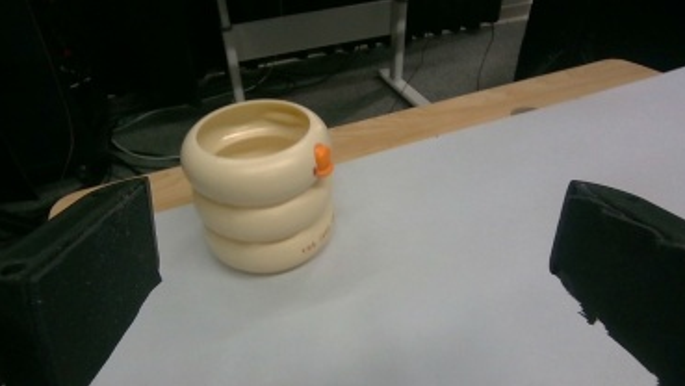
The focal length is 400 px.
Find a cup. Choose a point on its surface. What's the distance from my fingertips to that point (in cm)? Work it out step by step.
Where the fingertips would meet: at (349, 205), depth ≈ 11.4 cm
Cup: at (258, 182), depth ≈ 24.7 cm
Forward = object depth - fingertip depth = 24.7 - 11.4 = 13.3 cm
Right of the fingertips ≈ -4.4 cm
Down from the fingertips ≈ -0.5 cm
Total distance = √(forward² + right² + down²) = √(13.3² + (-4.4)² + (-0.5)²) = 14.0 cm
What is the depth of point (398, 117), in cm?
51.1
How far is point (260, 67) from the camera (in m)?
2.15
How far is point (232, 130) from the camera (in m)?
0.31
